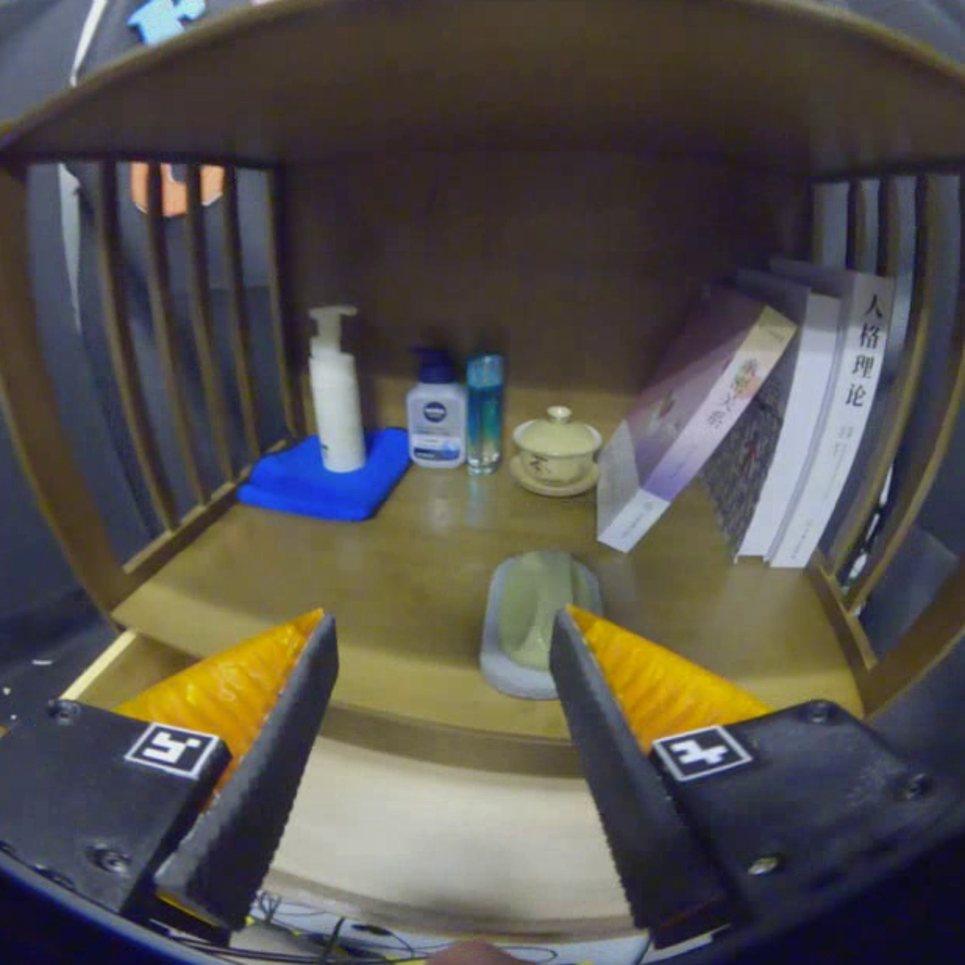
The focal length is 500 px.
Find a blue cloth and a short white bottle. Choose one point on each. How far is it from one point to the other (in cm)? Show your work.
Blue cloth: pixel (286, 486), depth ≈ 46.1 cm
Short white bottle: pixel (439, 395), depth ≈ 49.1 cm
Offset across the image ≈ 17.7 cm
Depth offset = 49.1 - 46.1 = 3.0 cm
Straight-line distance = sqrt(offset across the image^2 + depth offset^2) = sqrt(17.7^2 + 3.0^2) = 18.0 cm
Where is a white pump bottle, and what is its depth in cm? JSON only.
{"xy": [334, 388], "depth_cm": 46.6}
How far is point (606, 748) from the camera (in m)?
0.076
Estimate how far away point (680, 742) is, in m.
0.063
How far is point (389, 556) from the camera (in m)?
0.389
